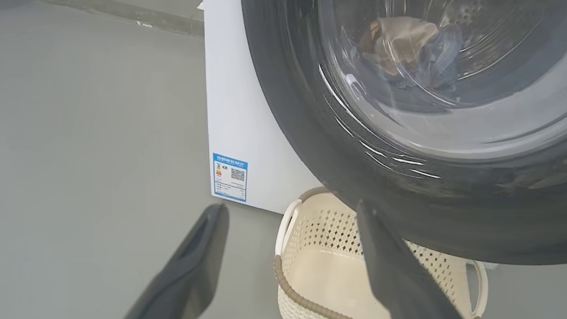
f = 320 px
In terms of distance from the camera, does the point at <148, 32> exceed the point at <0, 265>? Yes
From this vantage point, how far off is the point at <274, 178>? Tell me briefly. Around 56.2 centimetres.
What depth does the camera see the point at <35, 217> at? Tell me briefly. Estimated at 57.0 centimetres.
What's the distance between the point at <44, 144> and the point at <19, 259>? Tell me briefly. 27.8 centimetres
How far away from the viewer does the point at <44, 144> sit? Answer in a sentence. It's 69.3 centimetres away.
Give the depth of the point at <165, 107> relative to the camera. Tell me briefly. Looks like 80.6 centimetres.
